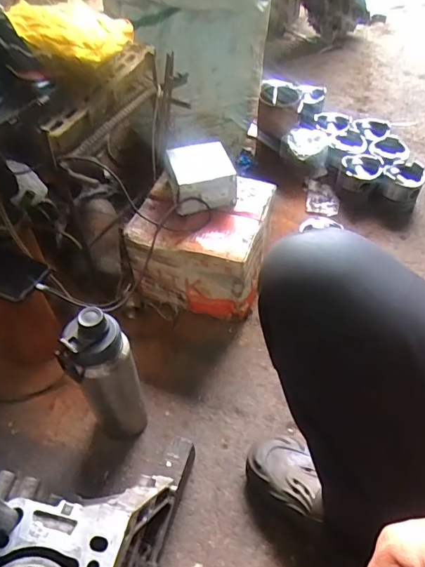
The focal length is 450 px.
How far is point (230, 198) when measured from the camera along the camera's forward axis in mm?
799

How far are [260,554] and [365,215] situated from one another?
0.738 m

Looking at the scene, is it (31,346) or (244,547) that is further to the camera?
(31,346)

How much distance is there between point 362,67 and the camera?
1541mm

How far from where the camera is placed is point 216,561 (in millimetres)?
594

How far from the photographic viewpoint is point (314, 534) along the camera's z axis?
61.0 centimetres

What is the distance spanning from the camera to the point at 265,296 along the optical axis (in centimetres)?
38.9

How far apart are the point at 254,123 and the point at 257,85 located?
9.9 cm

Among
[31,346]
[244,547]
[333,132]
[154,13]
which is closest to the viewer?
[244,547]

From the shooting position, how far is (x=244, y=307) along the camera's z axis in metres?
0.822

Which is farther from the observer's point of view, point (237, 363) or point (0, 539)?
point (237, 363)

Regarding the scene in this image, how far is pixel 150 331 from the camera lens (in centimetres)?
84.0

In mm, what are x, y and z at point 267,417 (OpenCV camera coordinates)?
(90, 220, 721)

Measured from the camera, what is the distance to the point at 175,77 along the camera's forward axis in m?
0.799

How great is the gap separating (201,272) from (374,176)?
52.6 centimetres

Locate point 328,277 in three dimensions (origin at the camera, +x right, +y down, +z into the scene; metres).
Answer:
(0.095, -0.005, 0.362)

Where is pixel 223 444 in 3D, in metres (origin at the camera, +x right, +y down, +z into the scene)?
(0.017, 0.257, 0.701)

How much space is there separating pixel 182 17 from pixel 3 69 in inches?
17.55

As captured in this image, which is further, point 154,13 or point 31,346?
point 154,13

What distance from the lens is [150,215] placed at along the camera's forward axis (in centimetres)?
82.5

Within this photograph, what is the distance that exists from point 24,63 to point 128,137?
573mm

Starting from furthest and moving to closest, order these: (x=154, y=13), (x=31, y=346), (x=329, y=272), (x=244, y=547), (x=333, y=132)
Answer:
(x=333, y=132)
(x=154, y=13)
(x=31, y=346)
(x=244, y=547)
(x=329, y=272)

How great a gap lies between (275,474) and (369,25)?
172.0cm
